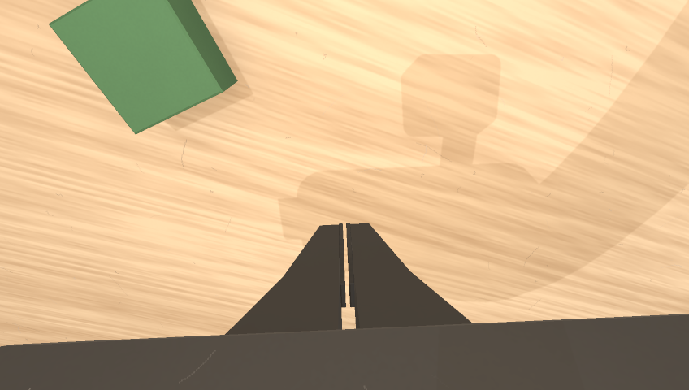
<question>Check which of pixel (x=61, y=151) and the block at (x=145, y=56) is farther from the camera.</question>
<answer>pixel (x=61, y=151)</answer>
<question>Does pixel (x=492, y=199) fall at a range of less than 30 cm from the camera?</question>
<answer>Yes.</answer>
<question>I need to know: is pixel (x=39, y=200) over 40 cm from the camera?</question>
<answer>No.</answer>
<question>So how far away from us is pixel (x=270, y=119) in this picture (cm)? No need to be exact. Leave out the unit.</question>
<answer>15</answer>
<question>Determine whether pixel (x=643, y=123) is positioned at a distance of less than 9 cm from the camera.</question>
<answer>No.</answer>
